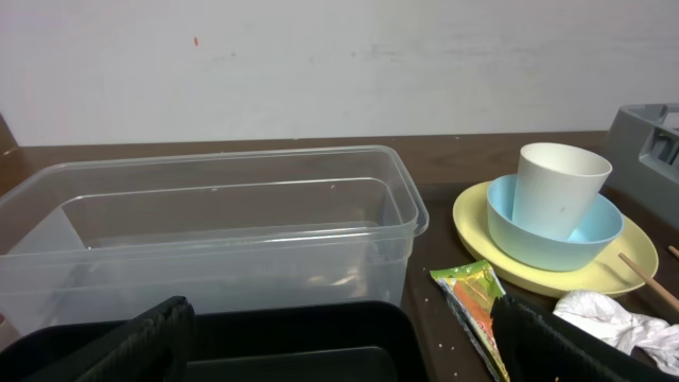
Would packing the tissue at (615,319) away shrink the tally of items right of the gripper in the camera's view?
Yes
Someone sees this photo reflected in a mirror. Which half, right or left, should they look at to find the part of the plate at (477,216)?
Left
